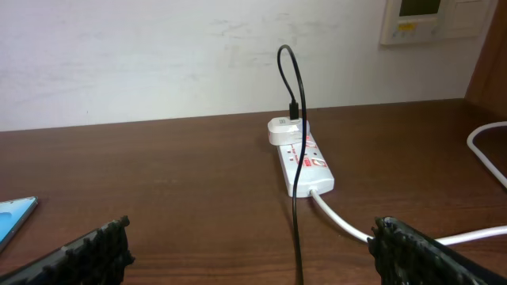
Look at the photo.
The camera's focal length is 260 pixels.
Horizontal alignment with the phone requires moving which way, left or right? Use a full sentence.
Answer: Relative to my fingers, the phone is on my left.
Horizontal alignment with the white adapter at pixel <286, 127> requires moving which way, left or right? Use a full sentence.
Answer: Relative to my fingers, the white adapter at pixel <286, 127> is on my right.
